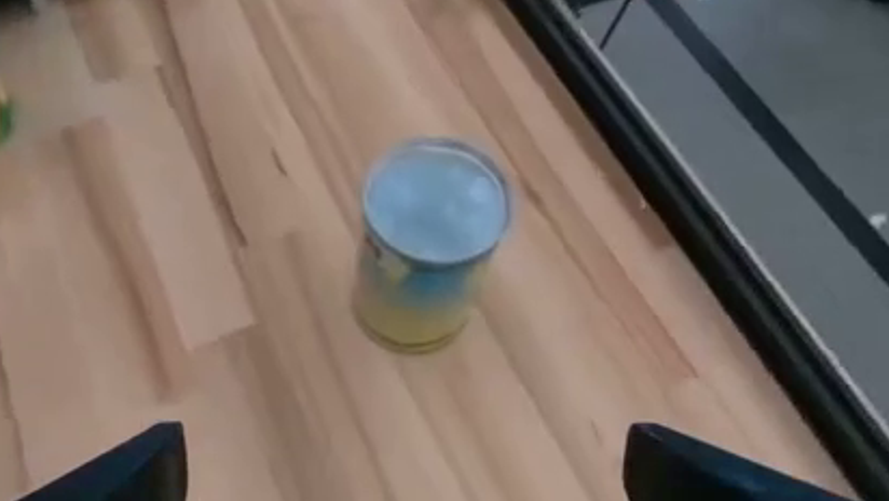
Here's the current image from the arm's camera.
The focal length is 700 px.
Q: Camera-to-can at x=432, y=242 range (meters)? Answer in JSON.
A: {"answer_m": 0.309}
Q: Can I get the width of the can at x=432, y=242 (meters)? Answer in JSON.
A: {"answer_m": 0.060}
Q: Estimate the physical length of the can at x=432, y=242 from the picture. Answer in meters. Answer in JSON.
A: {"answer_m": 0.109}
